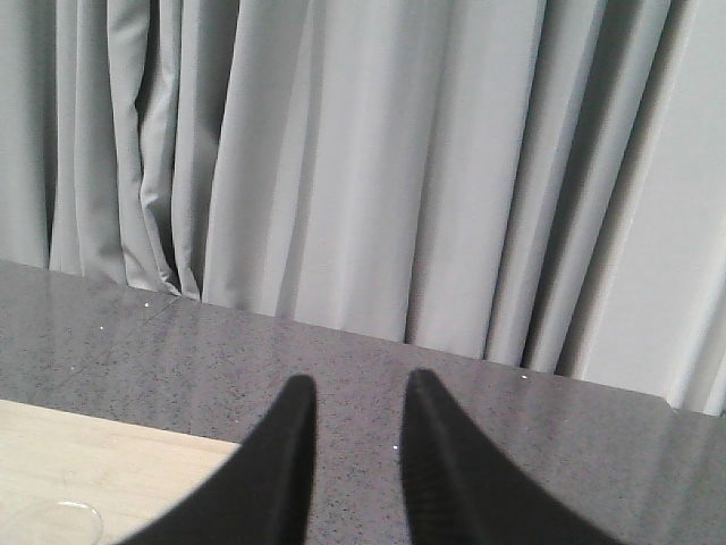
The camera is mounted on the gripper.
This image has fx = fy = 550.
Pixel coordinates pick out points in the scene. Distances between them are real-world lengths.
Could you work out the distance between the point at x=631, y=452 and the point at x=624, y=436?
3.1 cm.

What's the distance from my viewpoint to the point at x=334, y=101?
72.4 cm.

Out of the point at x=631, y=452 and the point at x=498, y=457, which is closer in?
The point at x=498, y=457.

Estimate the distance from the camera to the point at x=609, y=147.
67.4 cm.

